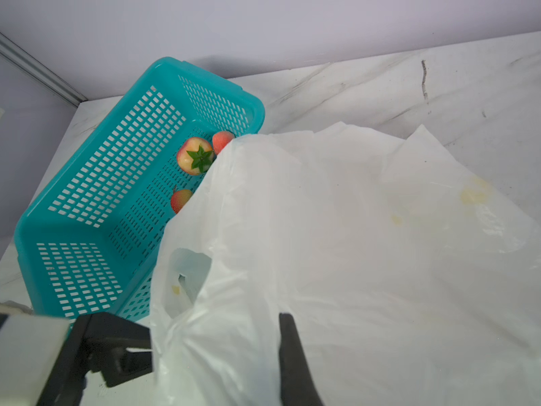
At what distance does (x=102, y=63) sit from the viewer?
527 mm

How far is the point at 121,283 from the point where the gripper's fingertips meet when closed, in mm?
370

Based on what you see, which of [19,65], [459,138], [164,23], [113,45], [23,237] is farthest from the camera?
[19,65]

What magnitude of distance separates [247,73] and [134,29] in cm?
22.4

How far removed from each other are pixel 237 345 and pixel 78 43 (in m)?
0.68

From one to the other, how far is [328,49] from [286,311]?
410 millimetres

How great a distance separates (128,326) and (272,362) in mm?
155

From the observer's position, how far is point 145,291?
0.935ft

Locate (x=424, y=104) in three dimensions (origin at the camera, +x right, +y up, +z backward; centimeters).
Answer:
(22.0, 13.1, -31.5)

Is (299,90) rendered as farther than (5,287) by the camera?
No

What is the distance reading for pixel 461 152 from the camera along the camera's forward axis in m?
0.28

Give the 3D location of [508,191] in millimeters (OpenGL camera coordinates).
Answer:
(271, 12, -251)

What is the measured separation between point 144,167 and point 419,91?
479 millimetres

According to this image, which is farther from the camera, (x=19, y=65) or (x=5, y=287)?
(x=19, y=65)

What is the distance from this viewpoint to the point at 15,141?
1.828 ft

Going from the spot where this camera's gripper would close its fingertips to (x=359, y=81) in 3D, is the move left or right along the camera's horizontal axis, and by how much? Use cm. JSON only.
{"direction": "right", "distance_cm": 14.5}

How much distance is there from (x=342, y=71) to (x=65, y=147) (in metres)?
0.68

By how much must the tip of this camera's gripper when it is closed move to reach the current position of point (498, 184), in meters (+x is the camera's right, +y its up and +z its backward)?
(0.263, 0.068, -0.161)

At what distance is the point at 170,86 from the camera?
1.313 feet

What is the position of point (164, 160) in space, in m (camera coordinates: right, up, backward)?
(-0.204, 0.078, -0.446)

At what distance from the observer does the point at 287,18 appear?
36.2 centimetres

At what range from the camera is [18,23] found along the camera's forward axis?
0.47m

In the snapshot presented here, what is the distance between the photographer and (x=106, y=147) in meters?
0.39

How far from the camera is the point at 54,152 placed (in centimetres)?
62.5

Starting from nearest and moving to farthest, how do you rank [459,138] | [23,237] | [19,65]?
[459,138]
[23,237]
[19,65]

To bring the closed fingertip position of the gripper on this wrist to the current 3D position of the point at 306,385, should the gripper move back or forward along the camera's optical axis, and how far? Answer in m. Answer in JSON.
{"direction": "back", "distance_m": 0.035}

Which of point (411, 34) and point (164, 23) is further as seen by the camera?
point (164, 23)
